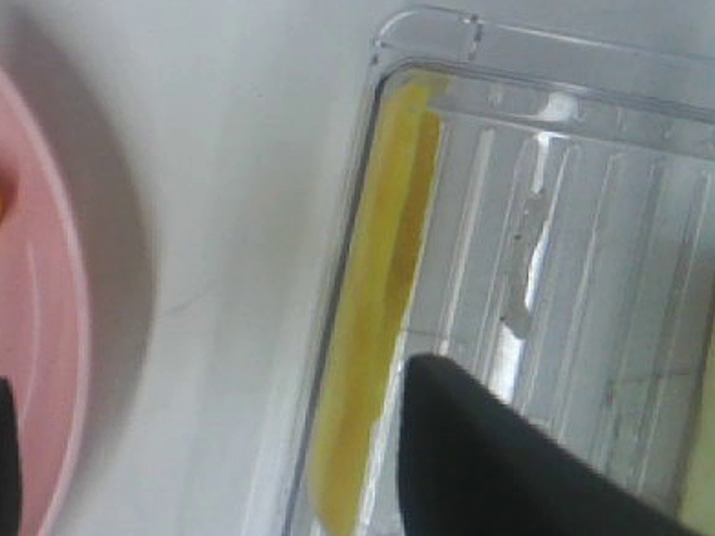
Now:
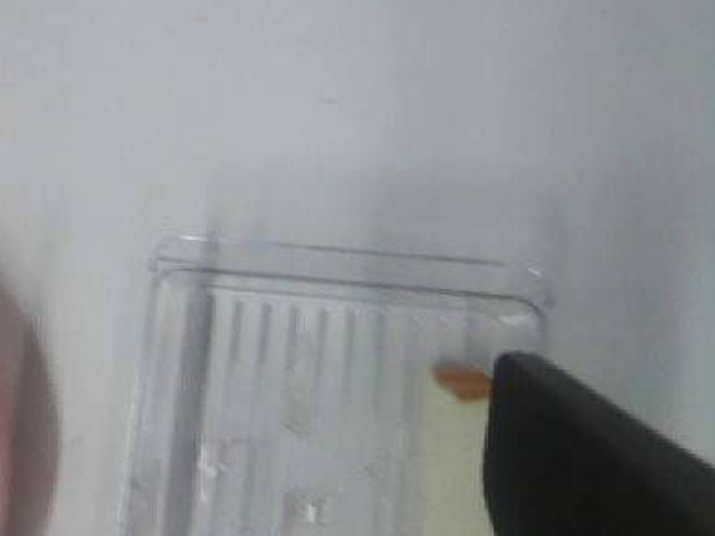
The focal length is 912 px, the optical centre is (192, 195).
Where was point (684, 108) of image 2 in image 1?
out of view
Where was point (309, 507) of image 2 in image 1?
hidden
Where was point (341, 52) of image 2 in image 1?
out of view
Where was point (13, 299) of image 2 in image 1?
[98, 88]
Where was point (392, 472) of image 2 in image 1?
[642, 397]
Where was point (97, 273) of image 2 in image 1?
[236, 64]
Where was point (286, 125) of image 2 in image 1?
out of view
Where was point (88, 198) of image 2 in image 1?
out of view
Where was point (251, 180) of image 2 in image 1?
out of view
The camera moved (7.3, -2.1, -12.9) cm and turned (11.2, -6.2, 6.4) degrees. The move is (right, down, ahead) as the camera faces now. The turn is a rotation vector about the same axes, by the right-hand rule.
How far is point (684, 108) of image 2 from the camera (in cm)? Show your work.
Match in image 1: out of view, so can't triangulate
Depth by eye ≈ 33.4 cm
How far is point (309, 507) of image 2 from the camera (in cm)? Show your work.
Match in image 1: hidden, so can't triangulate
Depth by eye ≈ 34.1 cm
